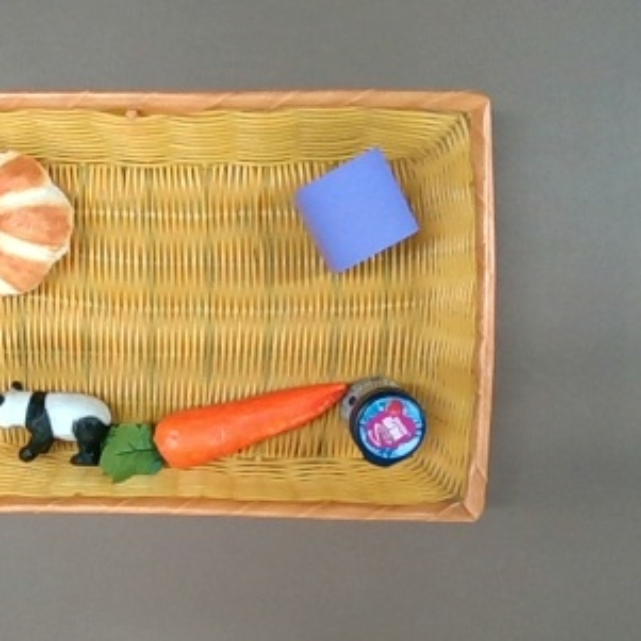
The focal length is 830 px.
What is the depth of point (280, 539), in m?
0.64
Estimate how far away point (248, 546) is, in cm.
64.5
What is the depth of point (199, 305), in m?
0.61
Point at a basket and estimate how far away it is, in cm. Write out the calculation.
Position in the image: (192, 297)
Edge pixels: (190, 94), (190, 512)
Size in pixels = 512 − 94 = 418 px
True size ≈ 27.8 cm
Depth = focal length × true size / size in pixels = 830 × 27.8 / 418 = 55.2 cm
